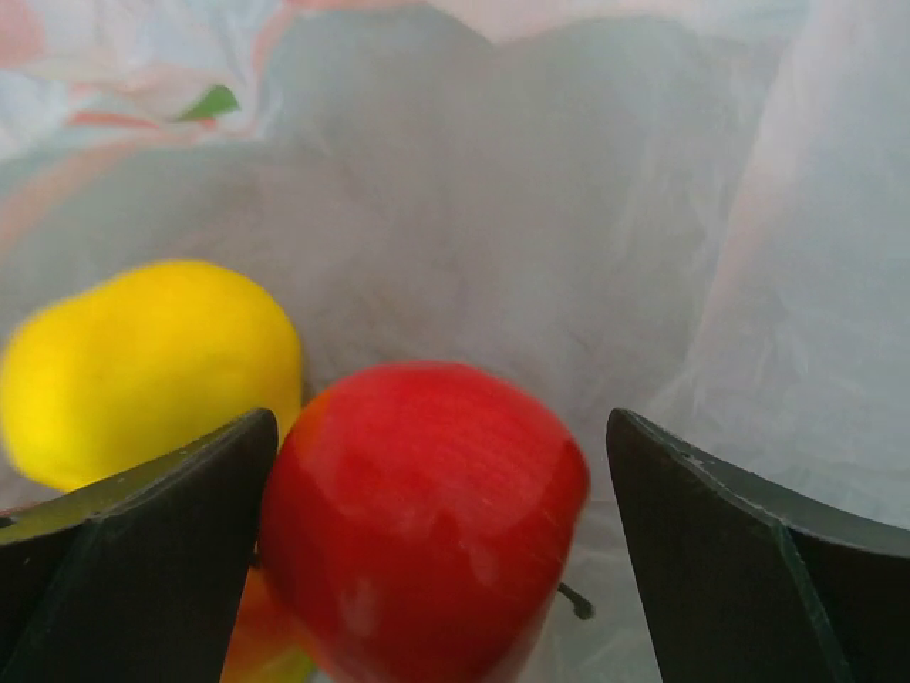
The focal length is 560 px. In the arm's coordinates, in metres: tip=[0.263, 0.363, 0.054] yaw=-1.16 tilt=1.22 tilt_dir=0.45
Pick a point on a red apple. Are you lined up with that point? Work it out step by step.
Red apple: pixel (427, 527)
Spot straight below the gripper: (454, 446)
Gap right in the picture ≈ 0.003 m
Gap up in the picture ≈ -0.029 m
Picture right, in the arm's axes = (cos(yaw), sin(yaw)) = (cos(-1.16), sin(-1.16)) = (0.399, -0.917)
Picture up, in the arm's axes = (-sin(yaw), cos(yaw)) = (0.917, 0.399)
Move = gap right × picture right + gap up × picture up = 0.003 × (0.399, -0.917) + (-0.029) × (0.917, 0.399) = (-0.025, -0.014) m
Target = tip + move = (0.263, 0.363) + (-0.025, -0.014) = (0.238, 0.349) m
Distance to move = √((-0.025)² + (-0.014)²) = 0.029 m
Lined up (within 0.02 m)? 0.029 ≥ 0.02, so no
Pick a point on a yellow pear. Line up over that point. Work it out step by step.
Yellow pear: pixel (142, 363)
Spot straight below the gripper: (454, 446)
Gap right in the picture ≈ -0.073 m
Gap up in the picture ≈ 0.011 m
Picture right, in the arm's axes = (cos(yaw), sin(yaw)) = (cos(-1.16), sin(-1.16)) = (0.399, -0.917)
Picture up, in the arm's axes = (-sin(yaw), cos(yaw)) = (0.917, 0.399)
Move = gap right × picture right + gap up × picture up = -0.073 × (0.399, -0.917) + 0.011 × (0.917, 0.399) = (-0.019, 0.071) m
Target = tip + move = (0.263, 0.363) + (-0.019, 0.071) = (0.244, 0.434) m
Distance to move = √((-0.019)² + 0.071²) = 0.073 m
Lined up before moving (within 0.02 m)? 0.073 ≥ 0.02, so no
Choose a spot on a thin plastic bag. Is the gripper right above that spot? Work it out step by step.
Thin plastic bag: pixel (569, 214)
Spot straight below the gripper: (454, 446)
Gap right in the picture ≈ 0.043 m
Gap up in the picture ≈ 0.084 m
Picture right, in the arm's axes = (cos(yaw), sin(yaw)) = (cos(-1.16), sin(-1.16)) = (0.399, -0.917)
Picture up, in the arm's axes = (-sin(yaw), cos(yaw)) = (0.917, 0.399)
Move = gap right × picture right + gap up × picture up = 0.043 × (0.399, -0.917) + 0.084 × (0.917, 0.399) = (0.094, -0.006) m
Target = tip + move = (0.263, 0.363) + (0.094, -0.006) = (0.357, 0.357) m
Distance to move = √(0.094² + (-0.006)²) = 0.094 m
Lined up (within 0.02 m)? 0.094 ≥ 0.02, so no
